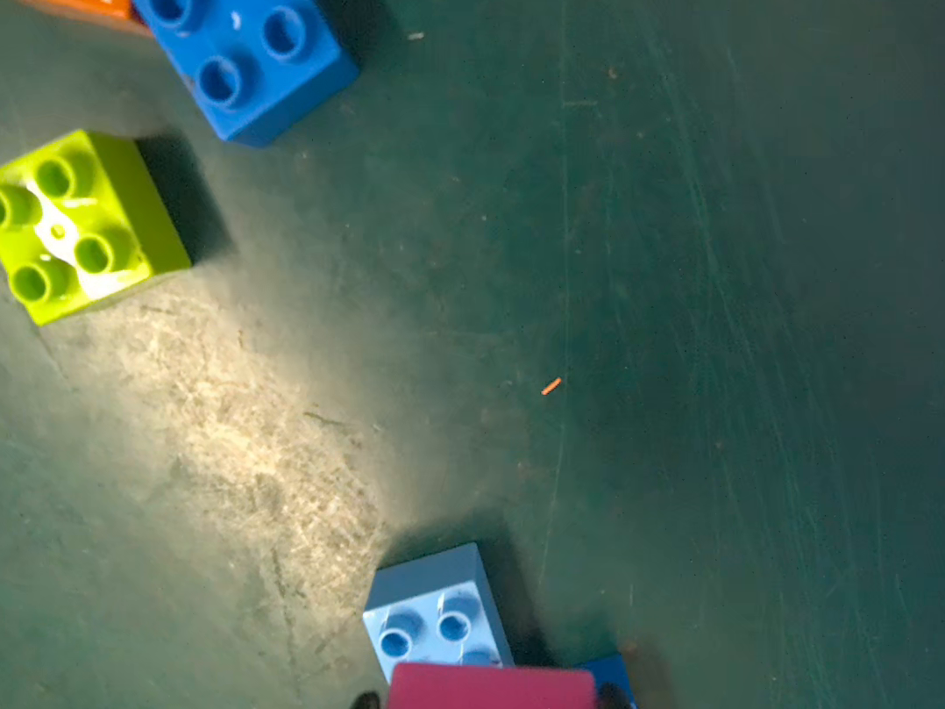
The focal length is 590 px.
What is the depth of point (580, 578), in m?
0.174
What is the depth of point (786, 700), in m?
0.184
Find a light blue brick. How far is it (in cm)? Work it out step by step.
Location: (431, 596)
Edges: (370, 640), (494, 603)
Span in pixels = sqrt((494 - 370)^2 + (640 - 603)^2) = 129 px
Physical span ≈ 3.3 cm
Depth = focal length * physical span / span in pixels = 590 * 3.3 / 129 = 15.1 cm
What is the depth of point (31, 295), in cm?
13.3
